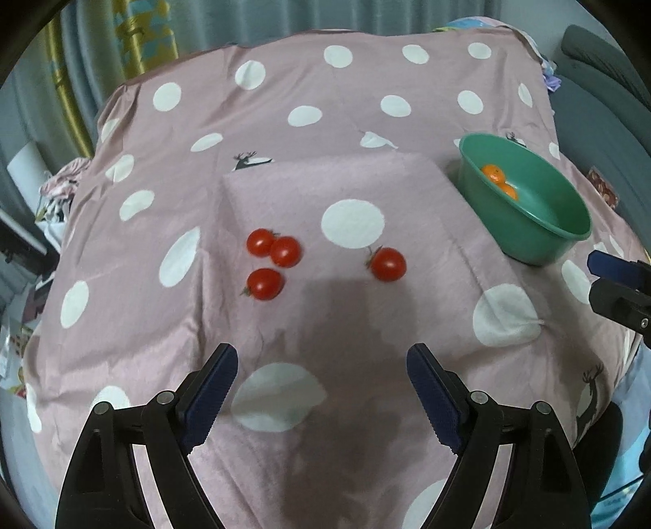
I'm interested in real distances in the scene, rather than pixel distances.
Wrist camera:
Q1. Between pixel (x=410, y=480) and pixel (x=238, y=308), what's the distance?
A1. 19.2 cm

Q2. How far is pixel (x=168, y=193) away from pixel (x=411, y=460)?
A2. 43.0 cm

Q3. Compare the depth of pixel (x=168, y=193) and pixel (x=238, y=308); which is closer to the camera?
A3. pixel (x=238, y=308)

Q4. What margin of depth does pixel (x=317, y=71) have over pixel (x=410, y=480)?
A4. 28.9 cm

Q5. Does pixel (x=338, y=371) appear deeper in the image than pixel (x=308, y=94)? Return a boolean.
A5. false

